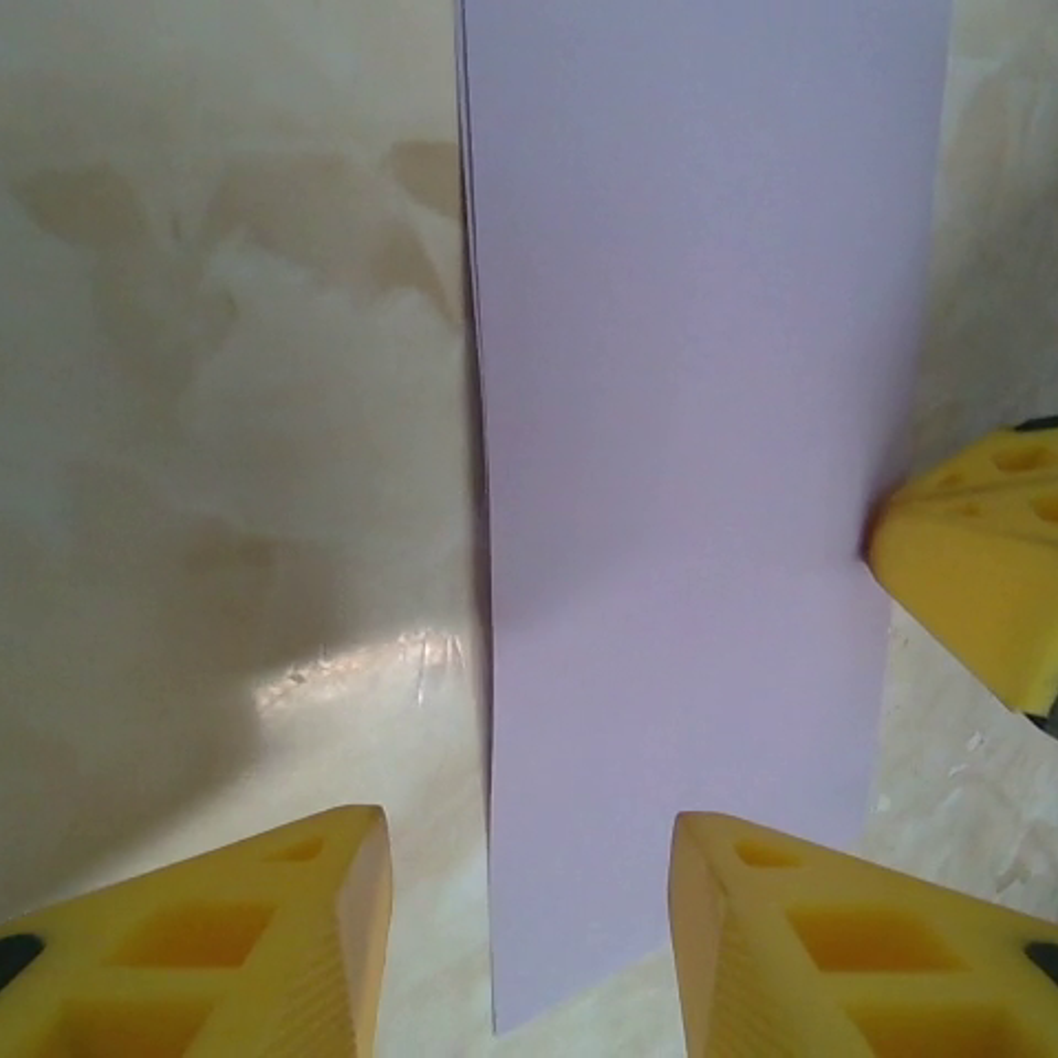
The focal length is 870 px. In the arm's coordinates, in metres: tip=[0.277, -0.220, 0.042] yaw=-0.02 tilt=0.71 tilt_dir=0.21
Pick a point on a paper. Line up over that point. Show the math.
Paper: at (702, 175)
Going straight down, the gripper lands at: (392, 746)
Error right in the picture ~ 0.051 m
Error up in the picture ~ 0.072 m
Picture right, in the arm's axes = (cos(yaw), sin(yaw)) = (cos(-0.02), sin(-0.02)) = (1.000, -0.020)
Picture up, in the arm's axes = (-sin(yaw), cos(yaw)) = (0.020, 1.000)
Move = error right * picture right + error up * picture up = 0.051 * (1.000, -0.020) + 0.072 * (0.020, 1.000) = (0.052, 0.071) m
Goal = tip + move = (0.277, -0.220) + (0.052, 0.071) = (0.329, -0.149) m
Distance to move = sqrt(0.052**2 + 0.071**2) = 0.088 m
Lined up before the move (within 0.02 m)? 0.088 >= 0.02, so no
